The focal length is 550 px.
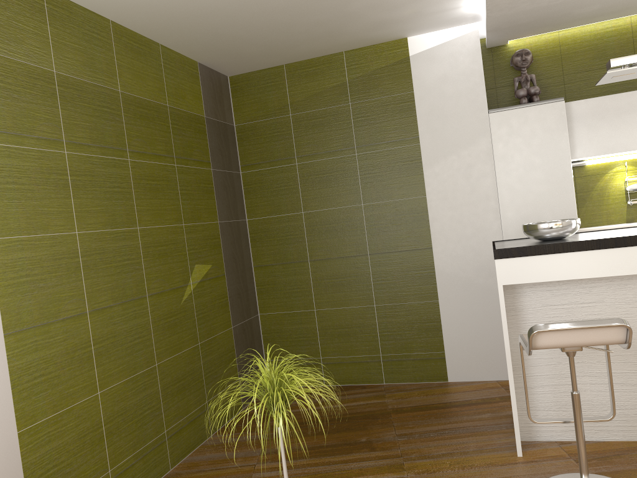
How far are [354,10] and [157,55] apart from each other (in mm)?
1364

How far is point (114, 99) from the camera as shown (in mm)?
3252

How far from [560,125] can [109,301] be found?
3.32 meters

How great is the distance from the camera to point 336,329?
466 cm

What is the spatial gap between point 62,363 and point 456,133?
3.15 meters

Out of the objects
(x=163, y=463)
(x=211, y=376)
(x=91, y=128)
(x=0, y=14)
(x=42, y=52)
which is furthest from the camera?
(x=211, y=376)

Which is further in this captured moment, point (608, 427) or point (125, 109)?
point (125, 109)

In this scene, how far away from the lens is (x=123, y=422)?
302 centimetres

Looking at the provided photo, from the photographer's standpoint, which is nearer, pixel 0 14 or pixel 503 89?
pixel 0 14

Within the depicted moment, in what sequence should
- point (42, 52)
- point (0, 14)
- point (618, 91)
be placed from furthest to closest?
point (618, 91) → point (42, 52) → point (0, 14)

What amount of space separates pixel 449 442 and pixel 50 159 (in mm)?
2705

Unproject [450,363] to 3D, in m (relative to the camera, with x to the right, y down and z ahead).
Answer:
(1.05, 0.99, 4.40)

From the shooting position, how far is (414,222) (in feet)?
14.5

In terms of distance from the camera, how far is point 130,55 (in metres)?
3.46

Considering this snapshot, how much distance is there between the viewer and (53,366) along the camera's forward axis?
8.51ft

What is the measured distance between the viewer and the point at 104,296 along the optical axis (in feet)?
9.80

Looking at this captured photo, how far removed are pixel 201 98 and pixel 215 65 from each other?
1.15 ft

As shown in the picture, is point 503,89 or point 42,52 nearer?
point 42,52

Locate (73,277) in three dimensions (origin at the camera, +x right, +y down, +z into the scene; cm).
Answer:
(-124, 19, 278)

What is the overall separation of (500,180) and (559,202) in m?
0.45

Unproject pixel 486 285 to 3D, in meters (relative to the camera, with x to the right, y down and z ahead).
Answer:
(1.30, 0.36, 4.28)

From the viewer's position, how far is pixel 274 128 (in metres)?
4.71

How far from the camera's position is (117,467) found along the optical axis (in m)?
2.93
